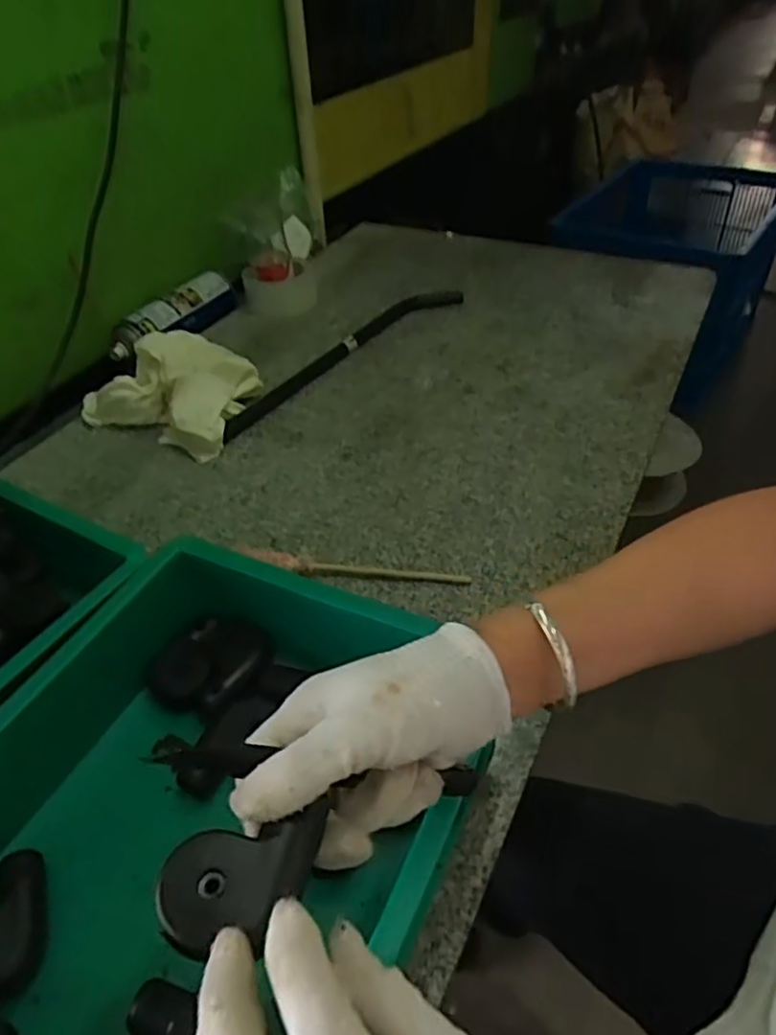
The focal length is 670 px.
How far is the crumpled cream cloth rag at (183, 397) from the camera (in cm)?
75.2
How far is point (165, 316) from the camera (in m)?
0.888
